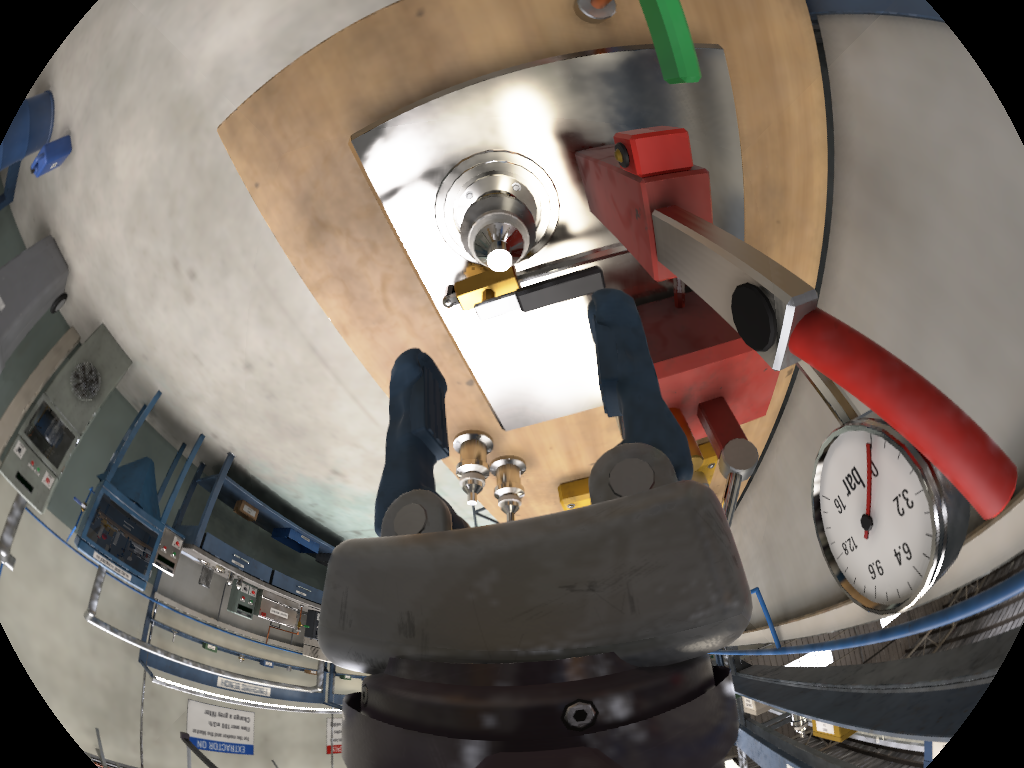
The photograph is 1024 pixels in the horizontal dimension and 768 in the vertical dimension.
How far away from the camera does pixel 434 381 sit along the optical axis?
0.392 feet

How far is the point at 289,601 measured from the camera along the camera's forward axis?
6.932 feet

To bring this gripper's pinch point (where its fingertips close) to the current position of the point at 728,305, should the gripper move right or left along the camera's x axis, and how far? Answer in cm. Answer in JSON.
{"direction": "right", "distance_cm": 8.1}

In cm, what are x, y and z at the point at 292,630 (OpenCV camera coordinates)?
(-227.9, 255.9, 235.0)

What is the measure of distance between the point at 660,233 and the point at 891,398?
0.399ft

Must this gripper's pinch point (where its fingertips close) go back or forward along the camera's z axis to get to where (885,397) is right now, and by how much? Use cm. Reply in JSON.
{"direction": "back", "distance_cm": 7.0}

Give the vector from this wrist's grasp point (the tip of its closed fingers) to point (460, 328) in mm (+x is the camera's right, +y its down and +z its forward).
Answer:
(-56, -46, 241)

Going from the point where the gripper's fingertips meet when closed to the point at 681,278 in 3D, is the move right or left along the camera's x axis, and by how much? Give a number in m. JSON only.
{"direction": "right", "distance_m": 0.078}

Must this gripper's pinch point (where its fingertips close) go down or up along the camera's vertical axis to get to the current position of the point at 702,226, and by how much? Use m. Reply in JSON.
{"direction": "up", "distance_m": 0.050}

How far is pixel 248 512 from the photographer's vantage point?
2.140 meters

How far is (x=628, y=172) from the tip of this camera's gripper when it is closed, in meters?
0.117

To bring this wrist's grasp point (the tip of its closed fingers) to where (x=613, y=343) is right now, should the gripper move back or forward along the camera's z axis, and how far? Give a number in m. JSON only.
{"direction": "back", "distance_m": 0.029}

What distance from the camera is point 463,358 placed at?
396mm

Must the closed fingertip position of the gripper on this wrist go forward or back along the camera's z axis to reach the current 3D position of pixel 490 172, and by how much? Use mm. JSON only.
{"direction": "forward", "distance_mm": 121}

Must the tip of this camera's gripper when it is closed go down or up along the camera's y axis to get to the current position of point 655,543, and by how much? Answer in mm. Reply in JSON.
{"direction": "down", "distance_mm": 36}

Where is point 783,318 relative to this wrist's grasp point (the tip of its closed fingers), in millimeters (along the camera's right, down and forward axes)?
(81, -5, -45)

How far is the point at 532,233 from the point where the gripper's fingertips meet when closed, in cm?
13.6

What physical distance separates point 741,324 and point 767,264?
0.077 feet

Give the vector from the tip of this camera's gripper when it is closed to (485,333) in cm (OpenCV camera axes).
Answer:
(-2.9, -4.1, 24.8)
